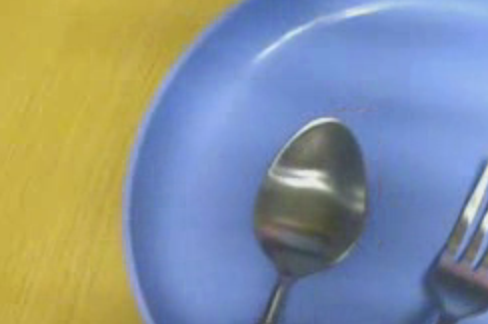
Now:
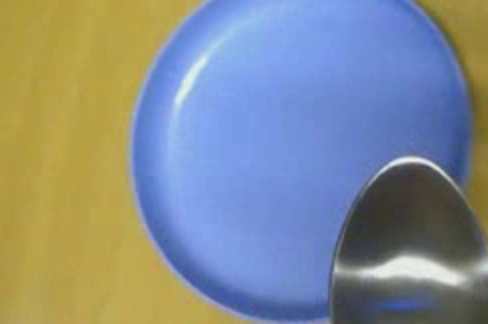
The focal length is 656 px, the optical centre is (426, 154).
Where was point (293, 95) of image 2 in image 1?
[409, 125]
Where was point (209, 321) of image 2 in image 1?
out of view
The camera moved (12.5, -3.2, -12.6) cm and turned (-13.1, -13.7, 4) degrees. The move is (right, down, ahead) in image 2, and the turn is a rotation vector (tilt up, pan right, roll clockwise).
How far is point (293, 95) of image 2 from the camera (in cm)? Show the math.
Same point in image 1: (409, 125)
Lens distortion: too large to triangulate
Depth by eye ≈ 36.2 cm
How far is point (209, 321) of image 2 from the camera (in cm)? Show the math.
Same point in image 1: out of view, so can't triangulate
Depth by eye ≈ 36.8 cm
